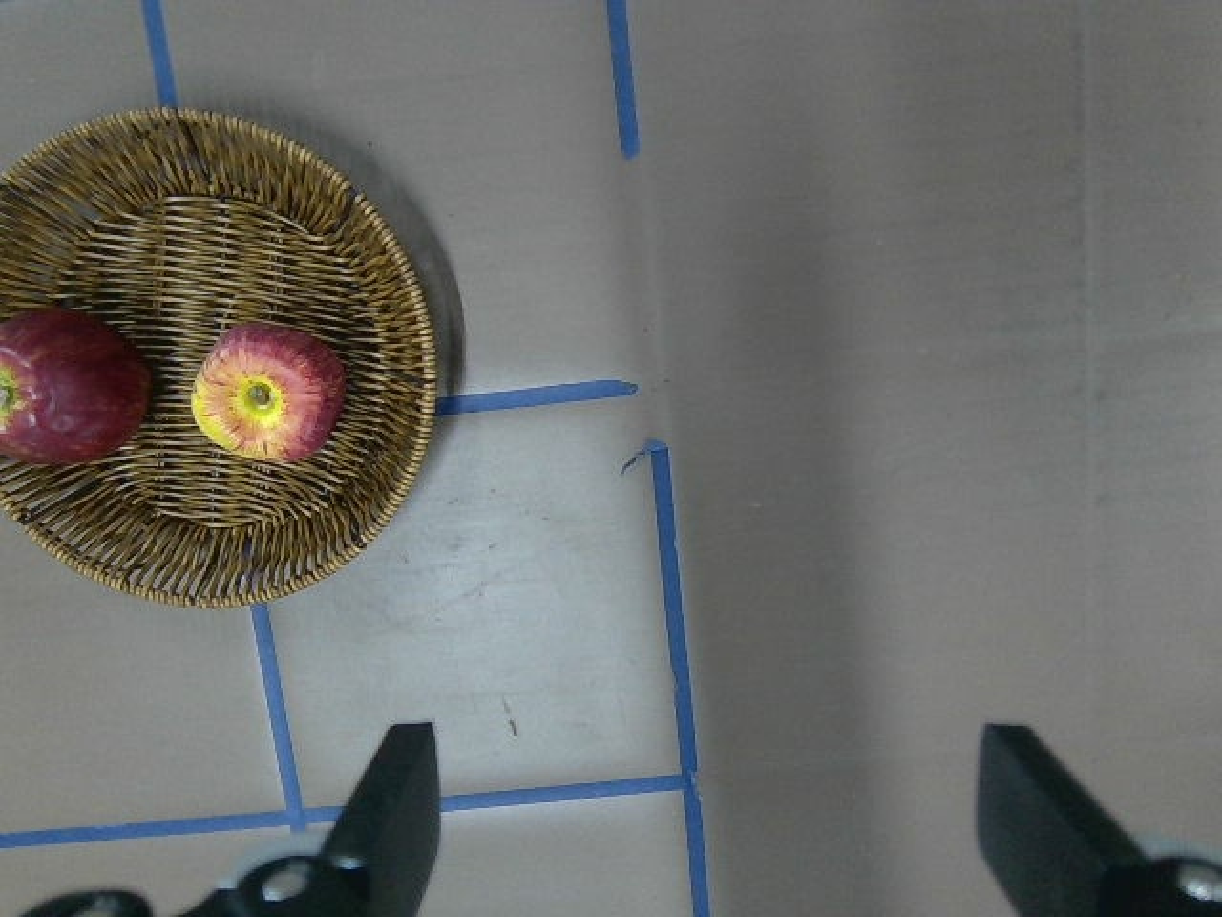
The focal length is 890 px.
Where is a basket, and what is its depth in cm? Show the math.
Pixel: (180, 224)
Edges: (218, 115), (218, 606)
Size in pixels = 606 - 115 = 491 px
Real size ~ 24.6 cm
Distance from the camera = focal length * real size / size in pixels = 890 * 24.6 / 491 = 44.6 cm
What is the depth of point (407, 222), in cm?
47.0
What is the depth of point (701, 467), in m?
0.495
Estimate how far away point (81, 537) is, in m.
0.473
